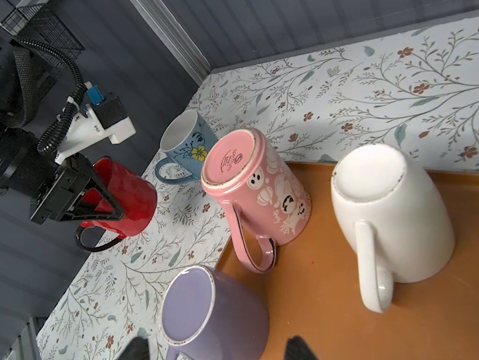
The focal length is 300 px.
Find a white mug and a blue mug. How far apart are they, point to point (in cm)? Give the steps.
White mug: pixel (389, 209), depth ≈ 20.7 cm
Blue mug: pixel (189, 139), depth ≈ 44.1 cm
Gap across the image ≈ 18.1 cm
Depth gap = 44.1 − 20.7 = 23.4 cm
Straight-line distance = √(gap across the image² + depth gap²) = √(18.1² + 23.4²) = 29.6 cm
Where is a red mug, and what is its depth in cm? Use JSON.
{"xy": [127, 187], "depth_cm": 39.7}
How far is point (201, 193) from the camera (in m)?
0.53
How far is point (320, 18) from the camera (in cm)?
52.5
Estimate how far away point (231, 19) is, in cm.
64.9
